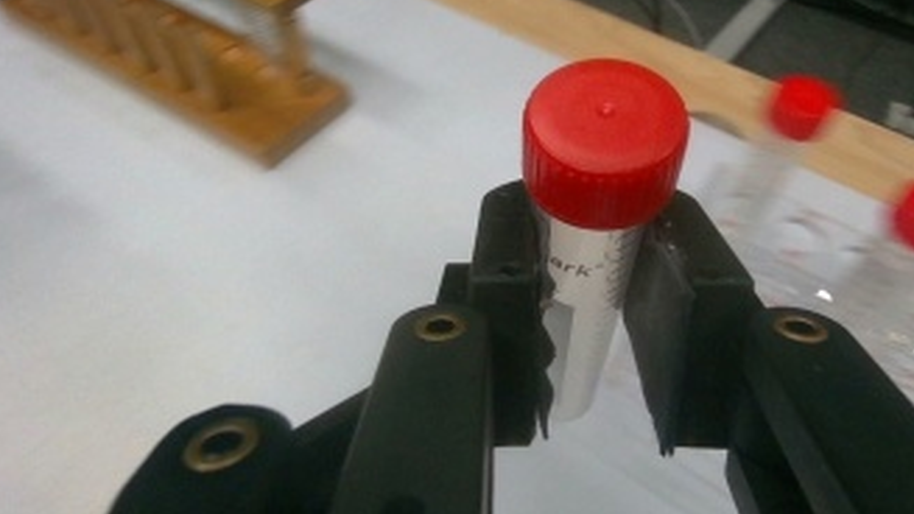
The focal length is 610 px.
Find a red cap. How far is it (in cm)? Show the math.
Position in the image: (605, 124)
Edge pixels: (606, 60), (606, 227)
Apparent span = 227 - 60 = 167 px
True span ~ 2.0 cm
Distance = focal length * true span / apparent span = 610 * 2.0 / 167 = 7.3 cm
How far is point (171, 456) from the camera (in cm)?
5.5
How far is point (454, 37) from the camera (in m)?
0.42
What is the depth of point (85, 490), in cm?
22.1
